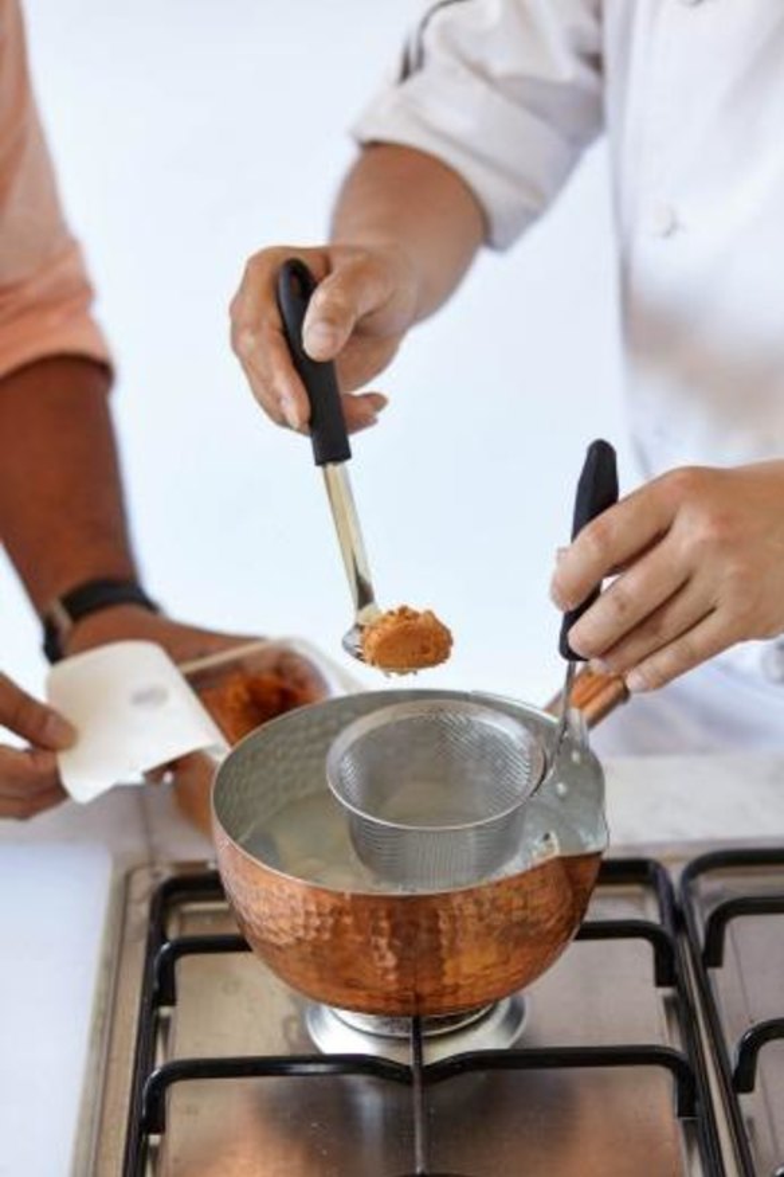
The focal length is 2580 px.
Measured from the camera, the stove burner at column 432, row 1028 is 119.1 cm away.
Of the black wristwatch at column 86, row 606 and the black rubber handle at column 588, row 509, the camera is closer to the black rubber handle.
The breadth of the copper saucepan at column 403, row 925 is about 16.4 cm.
